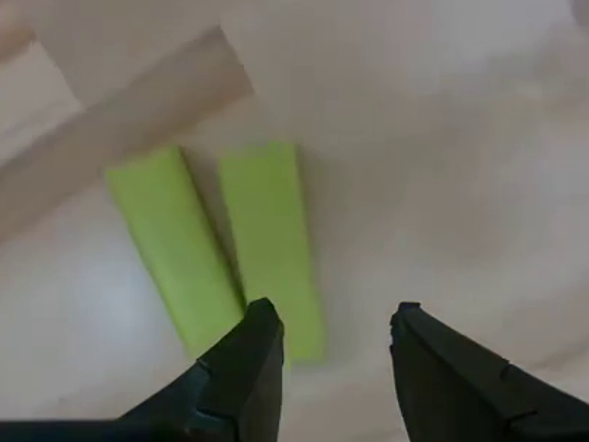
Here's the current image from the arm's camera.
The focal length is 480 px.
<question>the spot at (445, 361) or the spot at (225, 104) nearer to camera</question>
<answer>The spot at (445, 361)</answer>
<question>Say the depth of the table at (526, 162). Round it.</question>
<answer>Roughly 16 cm</answer>
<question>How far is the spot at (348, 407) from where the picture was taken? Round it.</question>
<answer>Roughly 19 cm</answer>
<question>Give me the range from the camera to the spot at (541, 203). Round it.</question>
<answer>Roughly 16 cm</answer>
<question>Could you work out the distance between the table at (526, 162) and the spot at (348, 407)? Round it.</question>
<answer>Roughly 12 cm</answer>
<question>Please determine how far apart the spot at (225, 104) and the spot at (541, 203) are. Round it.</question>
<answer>Roughly 11 cm</answer>
